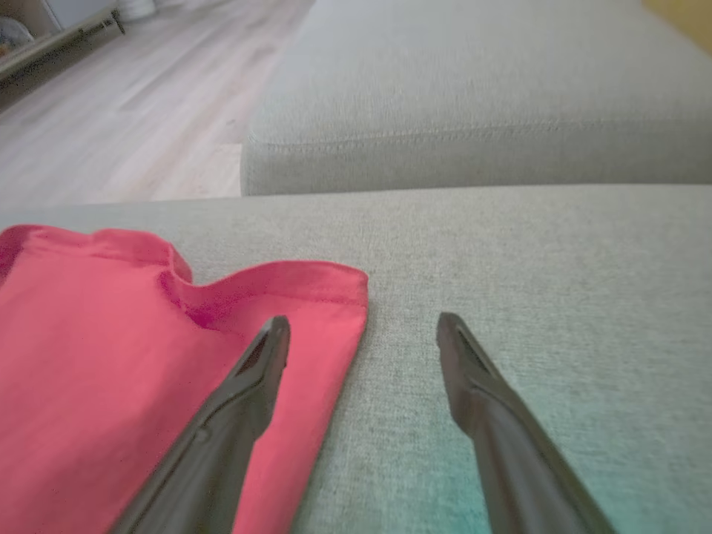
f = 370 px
Range to the spot at x=598, y=26 (m)? Just the number. Answer: 0.426
Which one is more in the foreground, the spot at x=219, y=324 or the spot at x=267, y=486? Answer: spot at x=267, y=486
What is the direct line distance between the spot at x=339, y=417 and the spot at x=219, y=324 (m)? Just the number. Answer: 0.066
What is the distance between the camera and the spot at x=573, y=231 (m)? Just the number. Answer: 0.196
If I drew a straight line from the spot at x=267, y=486 to the spot at x=598, y=26, how long would it be (m)? Just the number. Answer: 0.559
Is the spot at x=339, y=417 less than 0.08 m from the camera? Answer: no
